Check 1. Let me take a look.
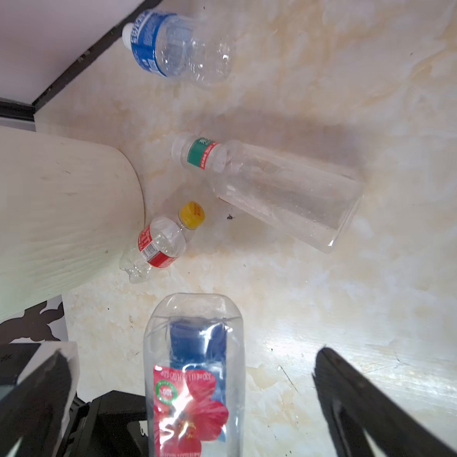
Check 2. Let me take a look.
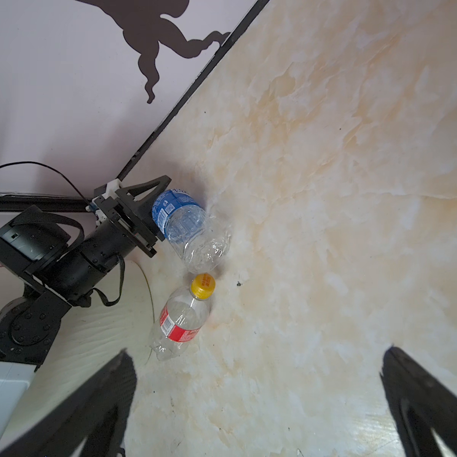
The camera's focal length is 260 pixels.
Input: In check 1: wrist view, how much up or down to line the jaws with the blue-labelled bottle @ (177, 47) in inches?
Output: Up: 4.7 inches
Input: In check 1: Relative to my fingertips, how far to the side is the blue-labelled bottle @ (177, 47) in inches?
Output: Left: 0.5 inches
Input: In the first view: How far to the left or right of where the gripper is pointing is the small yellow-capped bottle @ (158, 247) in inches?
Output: Left: 1.6 inches
